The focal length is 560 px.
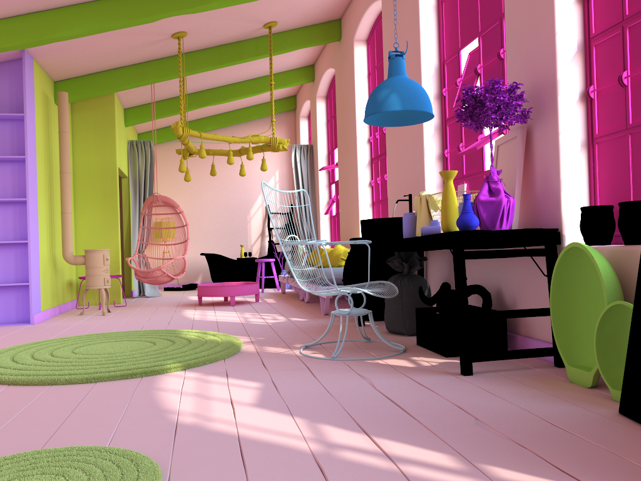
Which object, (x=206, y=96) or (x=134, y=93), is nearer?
(x=134, y=93)

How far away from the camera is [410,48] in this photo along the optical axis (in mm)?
5549

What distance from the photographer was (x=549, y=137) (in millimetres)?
3389

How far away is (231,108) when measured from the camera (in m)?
11.7

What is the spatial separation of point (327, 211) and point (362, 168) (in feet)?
8.11

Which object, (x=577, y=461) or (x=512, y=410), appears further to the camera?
(x=512, y=410)

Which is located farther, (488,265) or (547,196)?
(488,265)

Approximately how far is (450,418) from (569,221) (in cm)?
160

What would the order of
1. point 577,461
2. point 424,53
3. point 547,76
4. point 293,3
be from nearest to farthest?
point 577,461, point 547,76, point 424,53, point 293,3

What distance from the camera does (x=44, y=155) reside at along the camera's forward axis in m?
6.81

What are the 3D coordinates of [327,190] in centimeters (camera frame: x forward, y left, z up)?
(1016, -12, 104)

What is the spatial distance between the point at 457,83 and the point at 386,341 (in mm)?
2489

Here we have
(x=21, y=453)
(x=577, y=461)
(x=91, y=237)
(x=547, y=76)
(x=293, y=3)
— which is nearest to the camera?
(x=577, y=461)

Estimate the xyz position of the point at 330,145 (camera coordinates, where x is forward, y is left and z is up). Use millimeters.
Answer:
(10090, -176, 1840)

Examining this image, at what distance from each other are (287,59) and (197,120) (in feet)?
10.2

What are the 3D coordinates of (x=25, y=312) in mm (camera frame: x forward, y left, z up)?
(6364, 3383, -748)

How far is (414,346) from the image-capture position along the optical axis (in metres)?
4.08

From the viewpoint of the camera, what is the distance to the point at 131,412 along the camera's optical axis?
261 cm

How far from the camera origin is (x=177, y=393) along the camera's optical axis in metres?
2.94

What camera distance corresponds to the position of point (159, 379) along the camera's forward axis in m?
3.25

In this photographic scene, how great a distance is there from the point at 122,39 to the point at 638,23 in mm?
5665

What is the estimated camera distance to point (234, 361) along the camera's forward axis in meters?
3.74

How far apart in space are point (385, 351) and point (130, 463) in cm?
232
